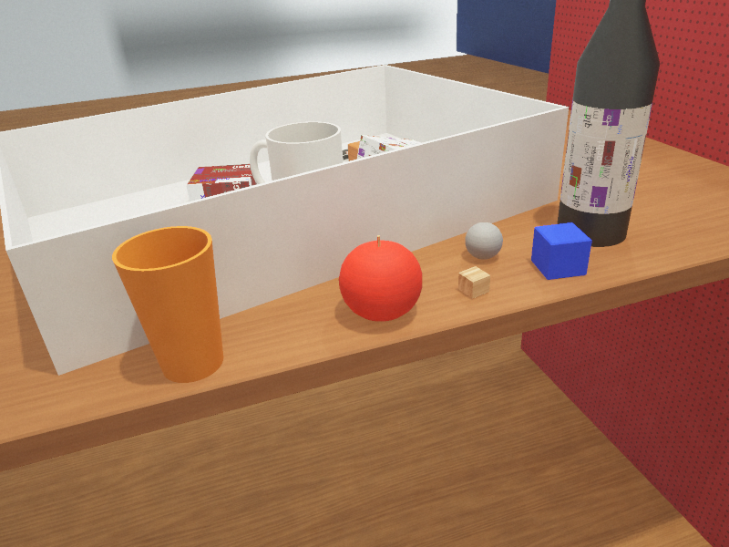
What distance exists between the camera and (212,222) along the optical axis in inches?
19.68

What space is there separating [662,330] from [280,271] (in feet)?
2.479

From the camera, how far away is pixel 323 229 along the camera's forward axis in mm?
565

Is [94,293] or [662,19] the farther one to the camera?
[662,19]

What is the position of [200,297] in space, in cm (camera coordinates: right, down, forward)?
(-12.4, 1.8, 43.0)

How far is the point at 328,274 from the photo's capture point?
59.1cm

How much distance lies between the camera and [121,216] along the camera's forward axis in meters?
0.766

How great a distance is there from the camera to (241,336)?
0.516 metres

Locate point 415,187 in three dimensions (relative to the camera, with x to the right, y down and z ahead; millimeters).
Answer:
(54, -92, 604)

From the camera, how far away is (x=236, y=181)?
770 millimetres

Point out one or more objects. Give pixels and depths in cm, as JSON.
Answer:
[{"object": "box", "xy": [219, 180], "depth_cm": 77.5}, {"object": "ball", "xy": [484, 241], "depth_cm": 59.0}, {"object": "cup", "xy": [175, 298], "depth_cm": 41.7}, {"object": "cube", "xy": [560, 251], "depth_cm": 55.5}]

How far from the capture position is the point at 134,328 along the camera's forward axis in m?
0.501

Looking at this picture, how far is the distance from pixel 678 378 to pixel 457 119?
0.592 meters

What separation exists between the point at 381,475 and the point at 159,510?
445 millimetres

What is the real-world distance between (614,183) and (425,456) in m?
0.789

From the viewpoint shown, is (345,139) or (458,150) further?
(345,139)

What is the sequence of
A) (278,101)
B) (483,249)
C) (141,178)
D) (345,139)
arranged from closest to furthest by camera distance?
1. (483,249)
2. (141,178)
3. (278,101)
4. (345,139)

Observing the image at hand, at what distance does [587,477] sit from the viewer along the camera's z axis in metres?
1.131
